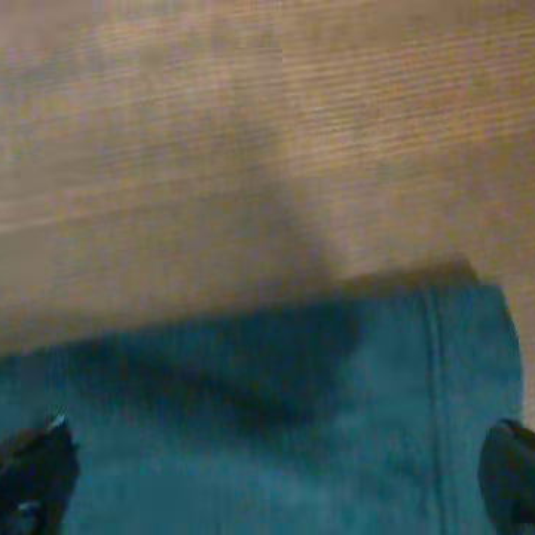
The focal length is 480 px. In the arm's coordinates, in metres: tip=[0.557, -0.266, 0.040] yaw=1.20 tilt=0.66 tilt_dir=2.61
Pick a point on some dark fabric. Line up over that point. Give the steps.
Dark fabric: pixel (287, 421)
Going straight down, the gripper lands at: (259, 422)
Error right in the image ≈ 0.007 m
Error up in the image ≈ 0.001 m
Image right, in the arm's axes = (cos(yaw), sin(yaw)) = (cos(1.20), sin(1.20)) = (0.362, 0.932)
Image up, in the arm's axes = (-sin(yaw), cos(yaw)) = (-0.932, 0.362)
Move = error right * image right + error up * image up = 0.007 * (0.362, 0.932) + 0.001 * (-0.932, 0.362) = (0.002, 0.007) m
Goal = tip + move = (0.557, -0.266) + (0.002, 0.007) = (0.559, -0.259) m
Length of the move = sqrt(0.002^2 + 0.007^2) = 0.007 m
Lined up before the move (within 0.02 m)? 0.007 < 0.02, so yes
